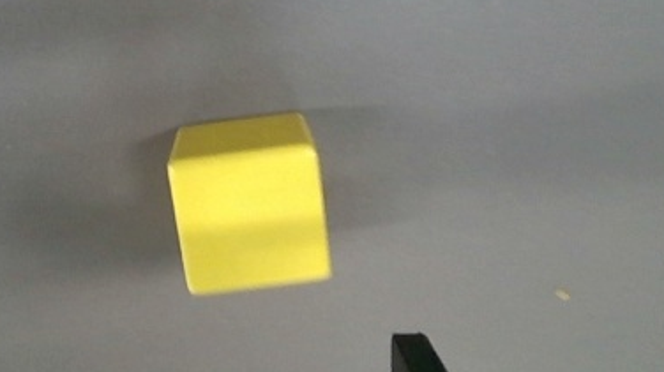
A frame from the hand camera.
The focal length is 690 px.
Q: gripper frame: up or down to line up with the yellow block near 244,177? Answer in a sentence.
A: For pointing at the yellow block near 244,177, the required vertical shift in the gripper frame is up.
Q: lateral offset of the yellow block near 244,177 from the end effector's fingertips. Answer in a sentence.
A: The left/right gap between the gripper fingers and the yellow block near 244,177 measures 1.4 centimetres right.
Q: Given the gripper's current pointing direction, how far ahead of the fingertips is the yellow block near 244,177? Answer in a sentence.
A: The along-axis distance from the fingertips to the yellow block near 244,177 works out to 6.7 centimetres.
